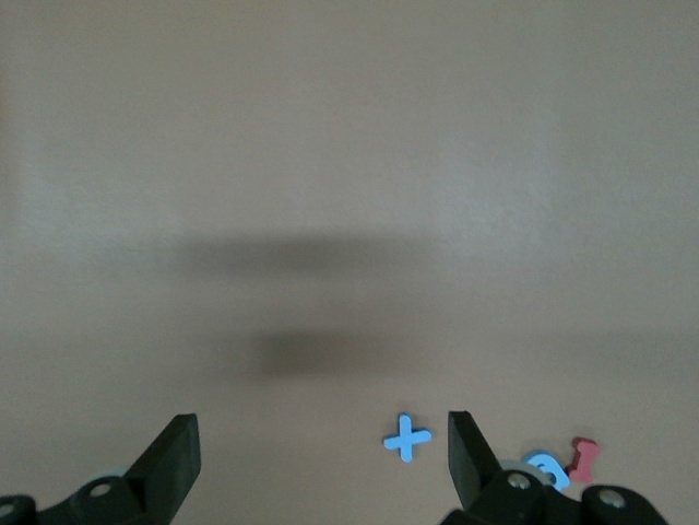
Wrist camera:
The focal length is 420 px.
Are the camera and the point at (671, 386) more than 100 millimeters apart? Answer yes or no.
Yes
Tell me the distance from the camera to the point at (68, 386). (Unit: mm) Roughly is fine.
Around 366 millimeters
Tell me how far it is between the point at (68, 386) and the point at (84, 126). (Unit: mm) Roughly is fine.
Around 224 millimeters
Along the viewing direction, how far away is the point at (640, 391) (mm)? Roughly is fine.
Around 322 millimeters
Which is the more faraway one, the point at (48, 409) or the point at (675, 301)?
The point at (48, 409)
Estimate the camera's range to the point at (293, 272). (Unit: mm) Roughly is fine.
Around 341 millimeters
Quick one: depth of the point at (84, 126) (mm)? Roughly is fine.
Around 350 millimeters
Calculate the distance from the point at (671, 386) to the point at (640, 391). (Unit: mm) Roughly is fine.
Around 22 millimeters
